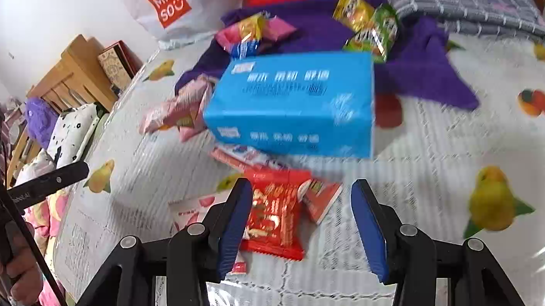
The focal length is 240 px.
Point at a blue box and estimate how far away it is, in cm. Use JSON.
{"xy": [308, 103], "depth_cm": 18.6}
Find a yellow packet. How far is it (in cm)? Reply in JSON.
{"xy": [353, 11], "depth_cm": 31.1}
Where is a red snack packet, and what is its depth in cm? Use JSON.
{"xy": [271, 227], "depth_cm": 16.1}
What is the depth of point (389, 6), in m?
0.26
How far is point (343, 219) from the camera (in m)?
0.18
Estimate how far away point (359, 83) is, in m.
0.19
